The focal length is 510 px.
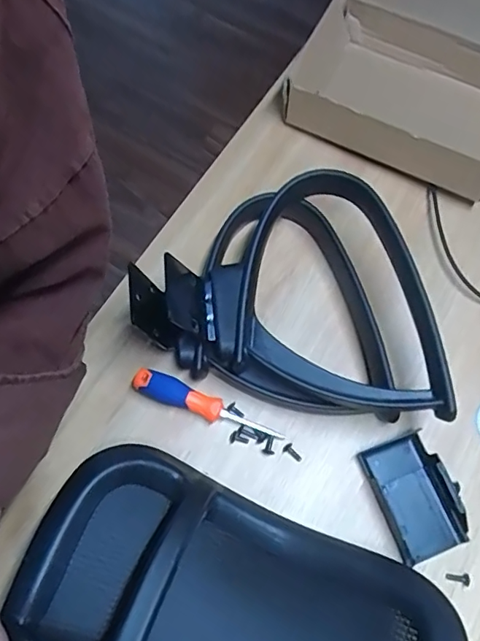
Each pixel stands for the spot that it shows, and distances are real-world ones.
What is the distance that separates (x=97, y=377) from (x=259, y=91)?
1.356 metres

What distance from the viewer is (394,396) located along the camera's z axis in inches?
21.63

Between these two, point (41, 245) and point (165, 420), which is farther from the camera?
point (165, 420)

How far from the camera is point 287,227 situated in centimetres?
71.2

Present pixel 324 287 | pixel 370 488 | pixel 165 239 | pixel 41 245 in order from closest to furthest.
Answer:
pixel 41 245 < pixel 370 488 < pixel 324 287 < pixel 165 239

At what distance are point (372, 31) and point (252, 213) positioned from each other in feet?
1.356

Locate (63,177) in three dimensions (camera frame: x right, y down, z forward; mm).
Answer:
(-98, -79, 283)

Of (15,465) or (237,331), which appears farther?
(237,331)

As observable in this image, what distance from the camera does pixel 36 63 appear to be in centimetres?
24.1

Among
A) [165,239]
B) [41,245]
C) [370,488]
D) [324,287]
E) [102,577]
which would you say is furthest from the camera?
[165,239]

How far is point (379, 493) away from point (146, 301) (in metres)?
0.344

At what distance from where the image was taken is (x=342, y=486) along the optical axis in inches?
23.06

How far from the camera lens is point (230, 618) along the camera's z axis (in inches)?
23.06

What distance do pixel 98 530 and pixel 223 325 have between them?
25.2cm

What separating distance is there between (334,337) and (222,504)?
0.251 meters

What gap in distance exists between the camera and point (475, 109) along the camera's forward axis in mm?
836

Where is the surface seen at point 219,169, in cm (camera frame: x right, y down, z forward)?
(-3.0, -21.8, 73.8)

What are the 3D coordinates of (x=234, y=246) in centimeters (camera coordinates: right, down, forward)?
(-0.8, -10.2, 70.4)

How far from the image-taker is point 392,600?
473 millimetres

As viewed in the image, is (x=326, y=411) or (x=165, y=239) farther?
(x=165, y=239)

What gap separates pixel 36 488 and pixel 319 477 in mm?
320

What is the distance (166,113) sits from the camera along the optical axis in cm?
184.3

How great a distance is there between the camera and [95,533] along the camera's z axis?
0.523 meters
